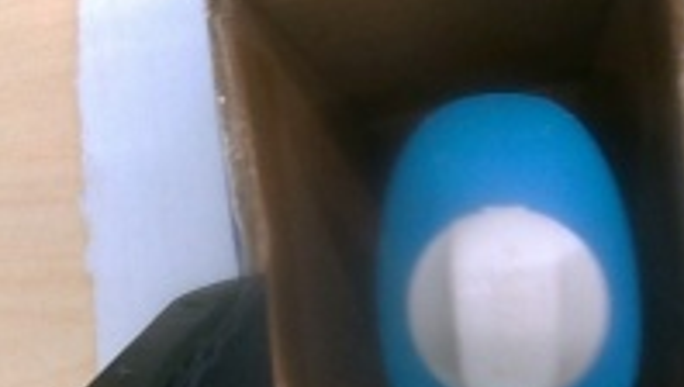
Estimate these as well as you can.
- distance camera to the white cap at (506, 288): 11.1cm
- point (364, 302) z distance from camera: 24.3cm
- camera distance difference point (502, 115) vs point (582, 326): 5.0cm
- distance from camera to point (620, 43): 20.6cm
